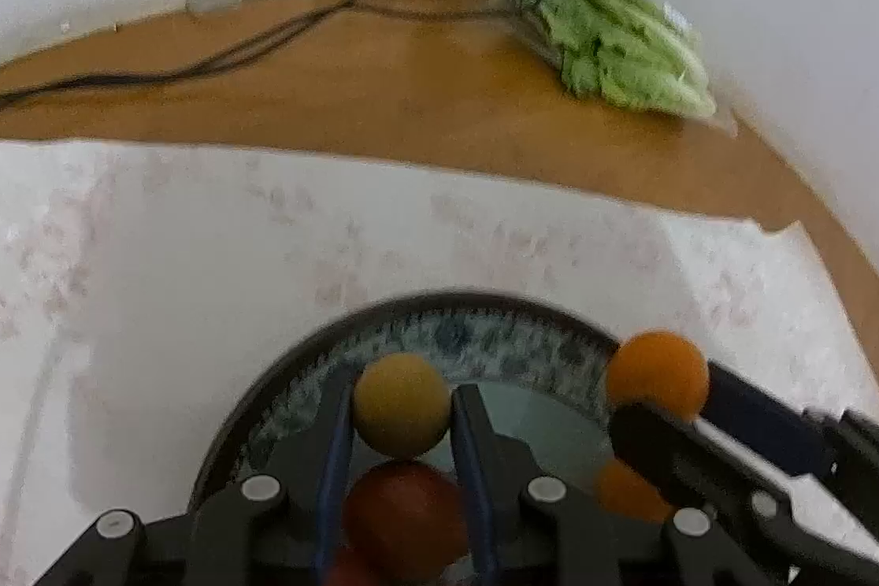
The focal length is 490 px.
A grasp on the small yellow-green fruit requires a jaw opening of about 2.3 centimeters.
Of the bowl and the small yellow-green fruit, nearest the camera position is the small yellow-green fruit.
